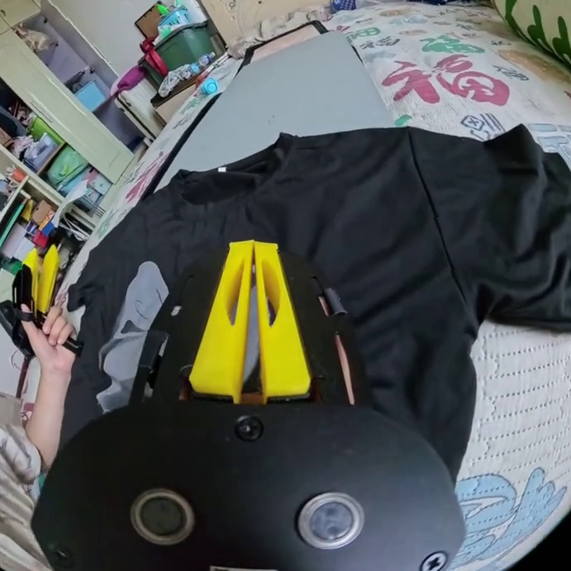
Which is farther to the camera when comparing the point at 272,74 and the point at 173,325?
the point at 272,74

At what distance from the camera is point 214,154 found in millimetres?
482

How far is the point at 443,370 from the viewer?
16.5cm

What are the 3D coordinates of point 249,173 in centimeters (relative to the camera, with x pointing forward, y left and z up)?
(36.0, 5.7, 18.7)

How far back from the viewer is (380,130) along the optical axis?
0.276m

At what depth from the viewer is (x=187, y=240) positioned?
1.176 ft

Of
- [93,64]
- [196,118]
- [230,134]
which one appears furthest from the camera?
[93,64]

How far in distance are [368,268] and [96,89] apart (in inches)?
153.51

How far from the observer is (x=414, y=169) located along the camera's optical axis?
0.763 ft

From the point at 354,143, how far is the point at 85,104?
3.640 metres

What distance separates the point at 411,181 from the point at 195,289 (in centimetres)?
25.7

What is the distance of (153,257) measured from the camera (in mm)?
378

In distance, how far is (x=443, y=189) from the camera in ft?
0.696

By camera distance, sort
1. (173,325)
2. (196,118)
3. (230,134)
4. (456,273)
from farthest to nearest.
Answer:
1. (196,118)
2. (230,134)
3. (456,273)
4. (173,325)

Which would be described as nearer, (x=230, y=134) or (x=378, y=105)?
(x=378, y=105)

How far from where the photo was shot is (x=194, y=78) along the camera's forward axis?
1307mm

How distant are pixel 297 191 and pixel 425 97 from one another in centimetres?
32.2

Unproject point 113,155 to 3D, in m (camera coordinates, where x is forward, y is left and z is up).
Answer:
(2.154, 2.208, 1.638)

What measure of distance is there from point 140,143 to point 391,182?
357.1 cm

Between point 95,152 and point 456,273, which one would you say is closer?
point 456,273

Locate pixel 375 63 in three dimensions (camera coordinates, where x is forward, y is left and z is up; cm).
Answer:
(42.1, -27.6, 57.3)

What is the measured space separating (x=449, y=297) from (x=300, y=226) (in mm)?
176

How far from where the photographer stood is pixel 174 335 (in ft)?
0.232
